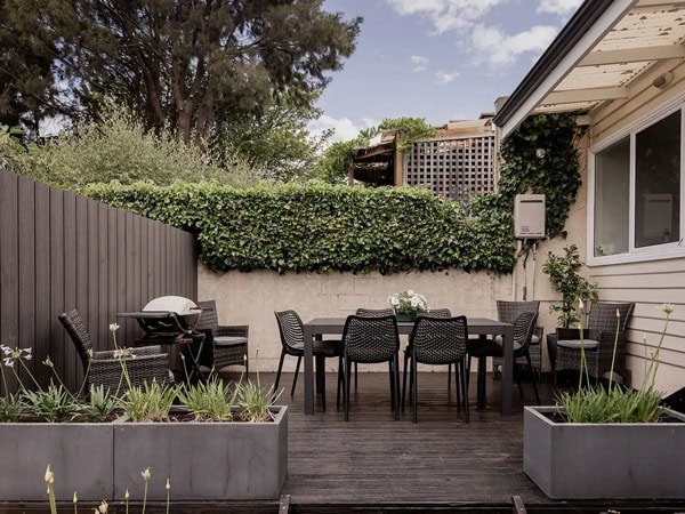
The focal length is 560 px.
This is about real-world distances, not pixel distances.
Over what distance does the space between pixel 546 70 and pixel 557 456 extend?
11.3 ft

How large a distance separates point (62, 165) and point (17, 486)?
6.83 m

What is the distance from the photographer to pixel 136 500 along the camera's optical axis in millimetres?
2729

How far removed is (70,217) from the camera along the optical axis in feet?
12.3

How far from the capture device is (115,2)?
41.5ft

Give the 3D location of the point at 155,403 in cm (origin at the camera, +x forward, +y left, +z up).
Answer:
(285, 95, -75)

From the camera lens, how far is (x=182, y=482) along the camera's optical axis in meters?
2.71

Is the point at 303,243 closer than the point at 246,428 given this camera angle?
No

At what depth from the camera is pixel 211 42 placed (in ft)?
42.6

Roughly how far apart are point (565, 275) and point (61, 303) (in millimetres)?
5475

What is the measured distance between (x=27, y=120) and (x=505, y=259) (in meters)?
12.2

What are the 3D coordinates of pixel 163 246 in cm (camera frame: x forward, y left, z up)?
(585, 187, 11)

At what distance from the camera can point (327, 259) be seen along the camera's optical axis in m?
6.98

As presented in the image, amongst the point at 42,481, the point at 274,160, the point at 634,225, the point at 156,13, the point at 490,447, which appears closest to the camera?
the point at 42,481

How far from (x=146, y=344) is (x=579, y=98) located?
15.7 ft

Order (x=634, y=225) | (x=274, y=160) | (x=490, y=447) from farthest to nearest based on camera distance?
1. (x=274, y=160)
2. (x=634, y=225)
3. (x=490, y=447)

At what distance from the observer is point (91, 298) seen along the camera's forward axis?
4.08m

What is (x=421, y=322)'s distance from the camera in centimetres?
452

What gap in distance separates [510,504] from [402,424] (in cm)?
162

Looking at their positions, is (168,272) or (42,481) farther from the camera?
(168,272)

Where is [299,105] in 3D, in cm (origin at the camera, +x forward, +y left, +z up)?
(1537, 118, 416)

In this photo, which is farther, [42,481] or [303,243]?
[303,243]

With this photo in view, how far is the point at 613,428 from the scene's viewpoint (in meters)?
2.76
